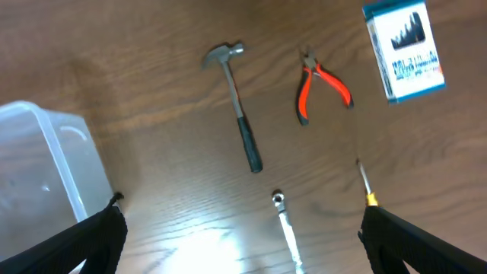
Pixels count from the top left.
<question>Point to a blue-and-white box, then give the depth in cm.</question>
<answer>x=402, y=49, 34 cm</answer>
